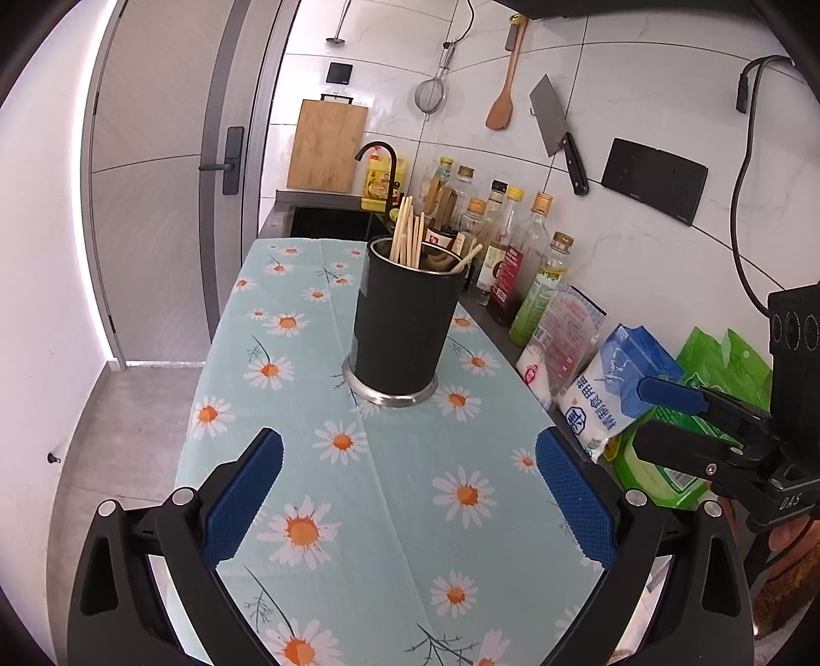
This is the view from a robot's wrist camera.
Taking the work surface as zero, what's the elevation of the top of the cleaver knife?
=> About 48.3 cm.
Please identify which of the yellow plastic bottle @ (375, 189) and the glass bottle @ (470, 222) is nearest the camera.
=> The glass bottle.
